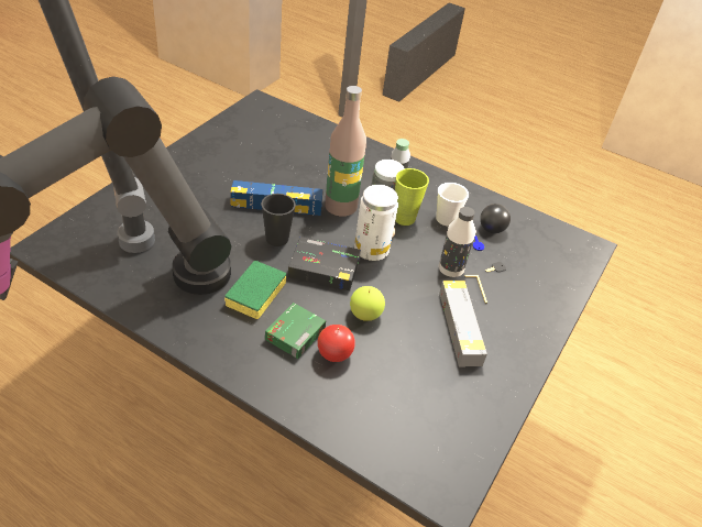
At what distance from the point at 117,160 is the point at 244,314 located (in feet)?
1.22

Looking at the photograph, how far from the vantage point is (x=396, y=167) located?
1544mm

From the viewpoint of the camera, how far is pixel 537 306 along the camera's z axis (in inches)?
55.55

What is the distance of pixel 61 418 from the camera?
1.80 metres

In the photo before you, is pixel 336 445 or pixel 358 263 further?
pixel 358 263

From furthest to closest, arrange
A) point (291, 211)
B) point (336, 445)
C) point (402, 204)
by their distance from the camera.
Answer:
point (402, 204), point (291, 211), point (336, 445)

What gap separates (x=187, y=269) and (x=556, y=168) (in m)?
1.94

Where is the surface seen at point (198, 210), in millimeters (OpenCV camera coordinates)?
(-275, -95, 1231)

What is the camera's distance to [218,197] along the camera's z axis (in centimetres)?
155.8

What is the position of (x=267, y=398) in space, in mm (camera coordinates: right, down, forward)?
(-144, 234, 1188)

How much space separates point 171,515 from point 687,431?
1426 mm

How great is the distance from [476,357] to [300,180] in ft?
2.05

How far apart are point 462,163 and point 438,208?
131.6cm

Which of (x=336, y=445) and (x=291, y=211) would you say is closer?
(x=336, y=445)

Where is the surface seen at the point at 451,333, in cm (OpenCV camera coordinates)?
(19.3, 13.5, 132.4)

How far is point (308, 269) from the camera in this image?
137.9 centimetres

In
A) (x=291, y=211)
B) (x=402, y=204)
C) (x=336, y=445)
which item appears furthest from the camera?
(x=402, y=204)

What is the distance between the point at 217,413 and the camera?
6.100ft

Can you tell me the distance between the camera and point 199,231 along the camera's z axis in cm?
125.3

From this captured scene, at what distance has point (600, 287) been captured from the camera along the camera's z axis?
2.36 metres

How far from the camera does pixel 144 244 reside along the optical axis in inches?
54.99

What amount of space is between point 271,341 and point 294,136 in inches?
26.65
